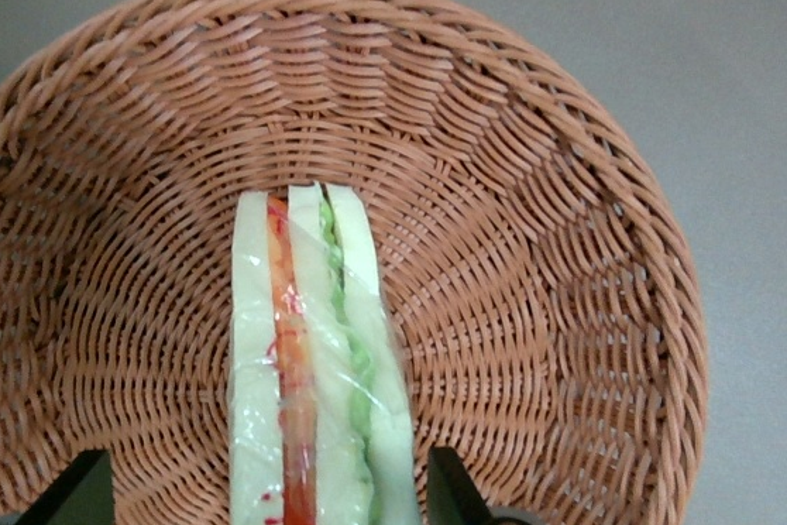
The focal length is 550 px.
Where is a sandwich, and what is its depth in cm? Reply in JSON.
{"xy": [325, 514], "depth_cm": 13.1}
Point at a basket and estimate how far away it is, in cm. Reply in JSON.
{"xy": [61, 311], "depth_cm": 23.2}
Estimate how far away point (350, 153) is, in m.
0.221
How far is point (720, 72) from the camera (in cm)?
22.5
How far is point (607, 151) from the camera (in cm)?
18.2
